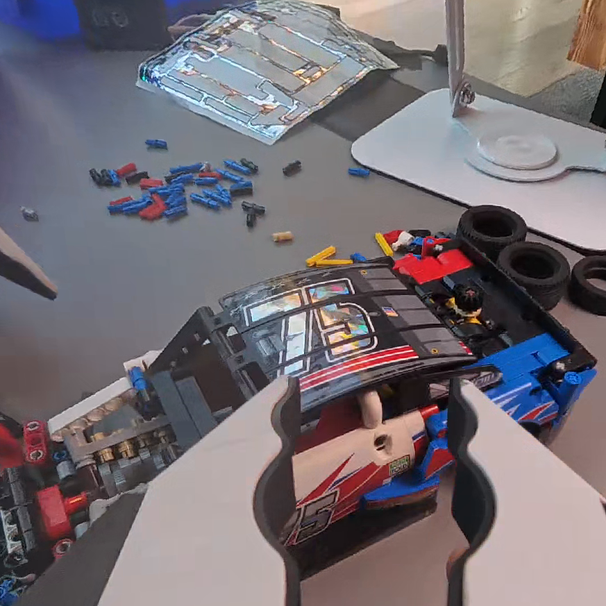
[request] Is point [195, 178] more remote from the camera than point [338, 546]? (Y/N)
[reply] Y
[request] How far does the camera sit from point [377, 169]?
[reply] 456 mm
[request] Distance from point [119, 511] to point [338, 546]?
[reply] 152 mm
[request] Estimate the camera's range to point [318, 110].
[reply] 526 mm
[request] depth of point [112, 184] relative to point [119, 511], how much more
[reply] 367 mm
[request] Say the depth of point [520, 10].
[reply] 2957 mm
